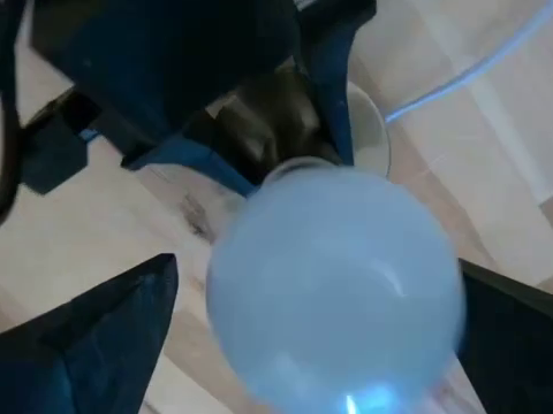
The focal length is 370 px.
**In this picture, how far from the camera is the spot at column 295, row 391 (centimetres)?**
The spot at column 295, row 391 is at a depth of 8.0 centimeters.

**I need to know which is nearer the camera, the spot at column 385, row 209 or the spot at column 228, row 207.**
Comparing the spot at column 385, row 209 and the spot at column 228, row 207, the smaller distance from the camera belongs to the spot at column 385, row 209.

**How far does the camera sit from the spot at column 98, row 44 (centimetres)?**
The distance from the camera to the spot at column 98, row 44 comes out to 7.2 centimeters.

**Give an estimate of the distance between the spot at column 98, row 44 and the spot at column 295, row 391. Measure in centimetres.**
The segment joining the spot at column 98, row 44 and the spot at column 295, row 391 has a length of 8.2 centimeters.

